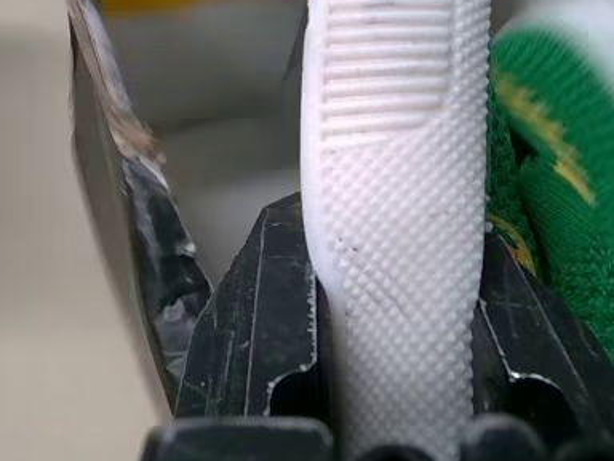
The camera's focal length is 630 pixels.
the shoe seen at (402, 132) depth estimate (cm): 6.6
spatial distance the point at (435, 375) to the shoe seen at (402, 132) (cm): 2.5
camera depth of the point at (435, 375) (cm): 6.6
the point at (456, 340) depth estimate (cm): 6.6
